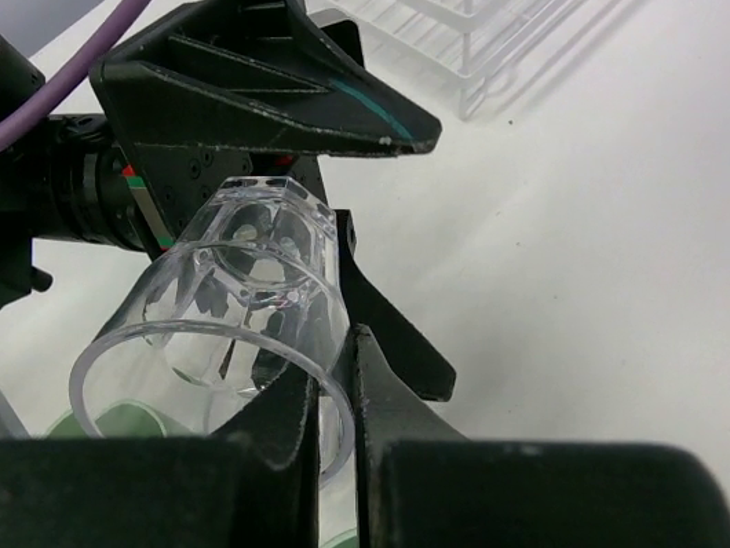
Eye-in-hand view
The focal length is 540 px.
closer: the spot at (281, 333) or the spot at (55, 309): the spot at (281, 333)
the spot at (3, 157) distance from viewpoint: 20.2 cm
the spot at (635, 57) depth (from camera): 45.2 cm
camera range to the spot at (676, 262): 37.3 cm
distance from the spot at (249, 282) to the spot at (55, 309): 38.0 cm
